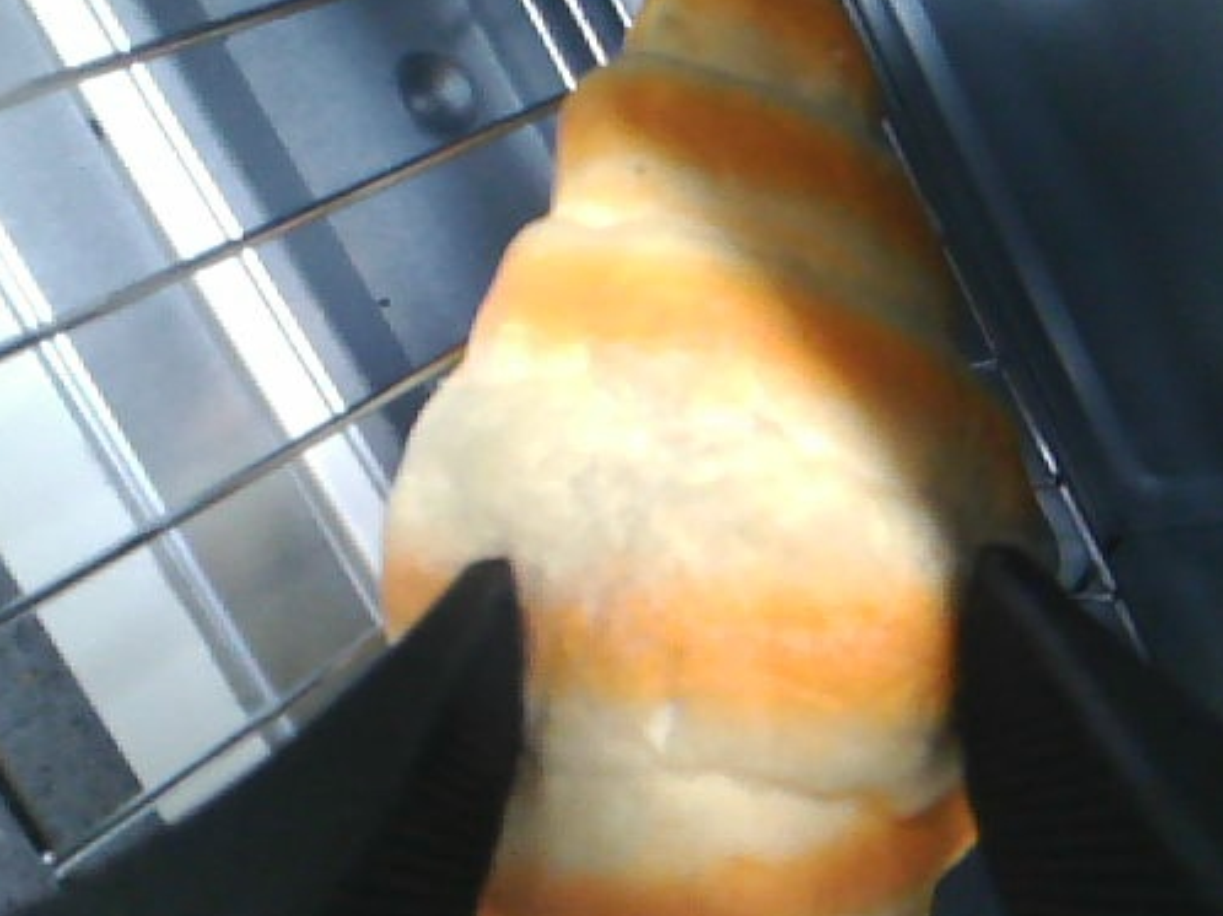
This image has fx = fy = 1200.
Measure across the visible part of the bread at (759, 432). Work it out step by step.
Actual size ≈ 6.4 cm
Opposite edges: (416, 432), (1010, 432)
Size in pixels = 1010 - 416 = 594 px
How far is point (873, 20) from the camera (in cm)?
29.3
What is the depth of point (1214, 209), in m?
0.27
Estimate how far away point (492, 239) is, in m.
0.21
